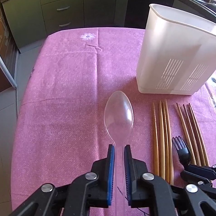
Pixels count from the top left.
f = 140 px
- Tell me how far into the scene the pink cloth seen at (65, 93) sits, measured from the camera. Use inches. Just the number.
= 10.3
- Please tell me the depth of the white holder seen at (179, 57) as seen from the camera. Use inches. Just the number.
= 6.9
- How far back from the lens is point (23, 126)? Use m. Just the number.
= 0.224
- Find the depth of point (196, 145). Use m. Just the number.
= 0.212
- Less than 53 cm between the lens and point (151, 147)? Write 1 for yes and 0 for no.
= 1
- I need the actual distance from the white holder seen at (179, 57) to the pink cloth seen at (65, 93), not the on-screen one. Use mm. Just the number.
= 210
